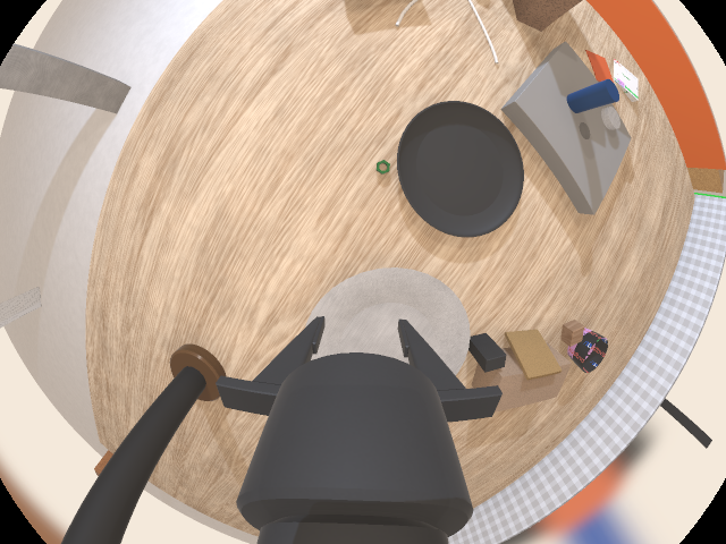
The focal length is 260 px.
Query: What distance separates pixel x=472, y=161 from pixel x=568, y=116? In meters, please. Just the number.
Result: 0.153
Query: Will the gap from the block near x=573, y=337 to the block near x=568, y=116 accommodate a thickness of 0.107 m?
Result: Yes
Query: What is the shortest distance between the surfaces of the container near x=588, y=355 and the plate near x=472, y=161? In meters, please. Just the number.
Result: 0.245
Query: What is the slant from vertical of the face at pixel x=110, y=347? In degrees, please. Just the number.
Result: 90
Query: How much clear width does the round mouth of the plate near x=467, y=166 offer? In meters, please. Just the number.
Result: 0.144
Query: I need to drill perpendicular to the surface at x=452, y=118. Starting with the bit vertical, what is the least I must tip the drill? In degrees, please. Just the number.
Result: 17
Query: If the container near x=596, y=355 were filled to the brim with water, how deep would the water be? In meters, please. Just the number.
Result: 0.041
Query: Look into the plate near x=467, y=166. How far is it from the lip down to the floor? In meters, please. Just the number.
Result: 0.012
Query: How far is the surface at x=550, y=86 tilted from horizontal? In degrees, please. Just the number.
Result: 0
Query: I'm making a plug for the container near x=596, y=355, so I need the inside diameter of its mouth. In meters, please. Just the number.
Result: 0.061
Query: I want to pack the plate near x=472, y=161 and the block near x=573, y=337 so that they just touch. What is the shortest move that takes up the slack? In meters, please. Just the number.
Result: 0.203
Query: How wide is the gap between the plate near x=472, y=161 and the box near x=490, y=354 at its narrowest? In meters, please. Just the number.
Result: 0.126
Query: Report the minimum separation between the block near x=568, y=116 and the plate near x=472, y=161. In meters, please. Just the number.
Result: 0.023
